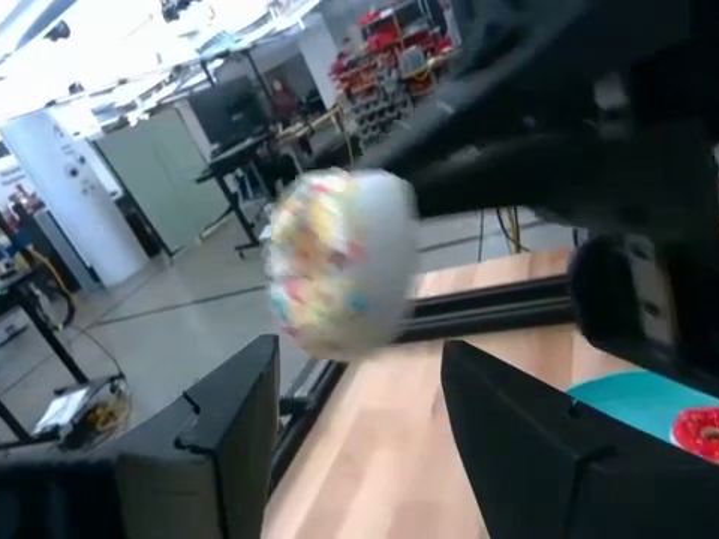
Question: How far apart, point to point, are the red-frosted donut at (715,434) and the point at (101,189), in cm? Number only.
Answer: 579.6

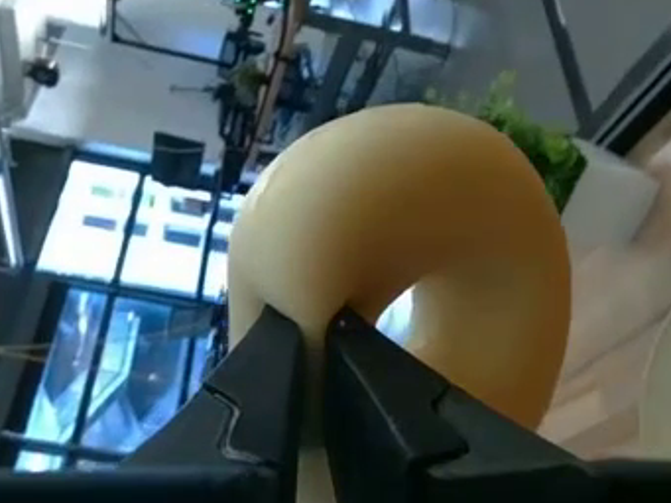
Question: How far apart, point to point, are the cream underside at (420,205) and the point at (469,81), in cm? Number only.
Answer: 305.8

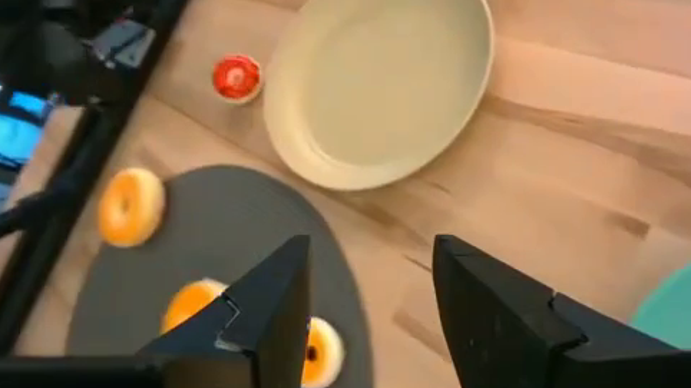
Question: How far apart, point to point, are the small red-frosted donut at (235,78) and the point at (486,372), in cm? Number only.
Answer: 40.0

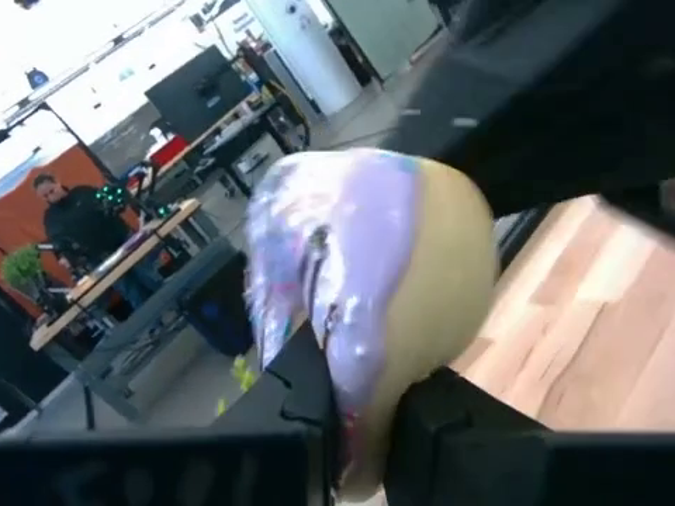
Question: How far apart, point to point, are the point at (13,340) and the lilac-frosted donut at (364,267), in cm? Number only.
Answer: 438.1

